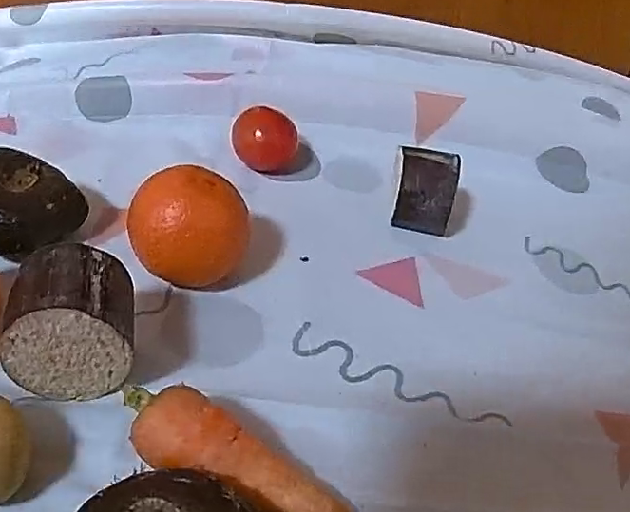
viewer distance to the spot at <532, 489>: 14.0 cm
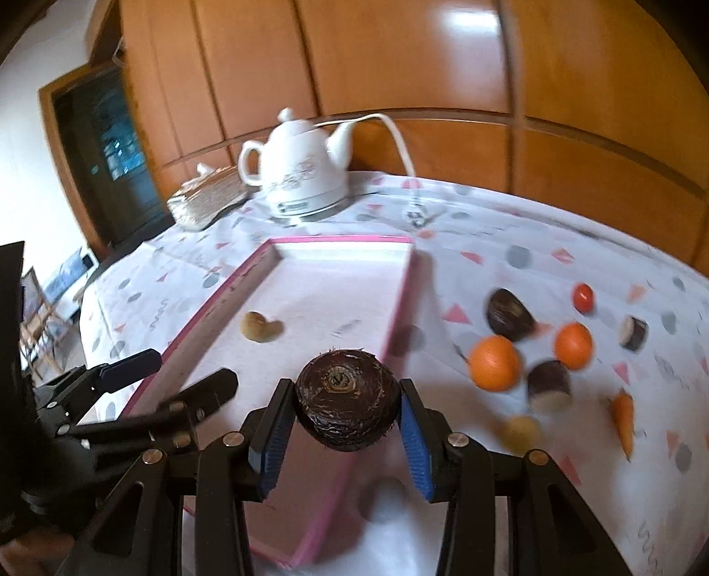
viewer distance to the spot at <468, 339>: 22.4 cm
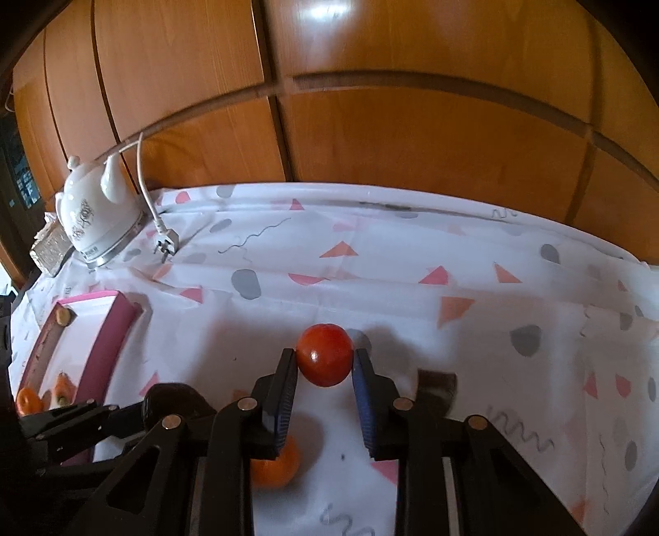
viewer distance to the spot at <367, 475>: 11.6 cm
